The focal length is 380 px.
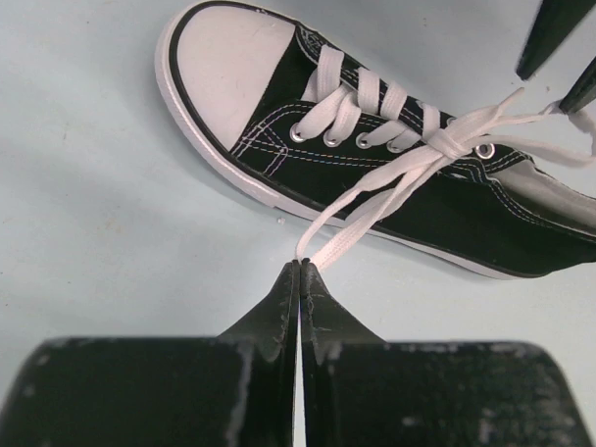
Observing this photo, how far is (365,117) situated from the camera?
0.588ft

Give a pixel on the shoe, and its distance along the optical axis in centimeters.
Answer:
(379, 176), 16.2 centimeters

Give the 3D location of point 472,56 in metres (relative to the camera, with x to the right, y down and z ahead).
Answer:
(0.115, -0.110, 0.249)

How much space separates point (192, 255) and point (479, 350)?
19.4 centimetres

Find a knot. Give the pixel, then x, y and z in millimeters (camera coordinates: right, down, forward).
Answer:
[448, 142], at (64, -34, 161)

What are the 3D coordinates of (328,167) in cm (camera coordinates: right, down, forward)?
(1.6, -2.8, 19.4)

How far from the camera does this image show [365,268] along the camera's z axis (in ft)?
0.76

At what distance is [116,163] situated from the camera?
207 millimetres

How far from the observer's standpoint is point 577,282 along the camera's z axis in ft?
0.85

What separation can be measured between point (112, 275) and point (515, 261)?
0.730ft

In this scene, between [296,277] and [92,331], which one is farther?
[92,331]

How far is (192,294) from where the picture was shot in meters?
0.21

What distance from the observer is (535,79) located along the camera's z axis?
257 millimetres

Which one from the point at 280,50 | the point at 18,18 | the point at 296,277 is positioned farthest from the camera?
the point at 18,18

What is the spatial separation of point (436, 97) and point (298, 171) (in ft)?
0.38

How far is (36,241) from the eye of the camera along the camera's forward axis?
198mm

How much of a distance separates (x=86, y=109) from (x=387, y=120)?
157 millimetres

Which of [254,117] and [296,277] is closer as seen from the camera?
[296,277]

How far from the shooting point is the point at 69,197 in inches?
7.95
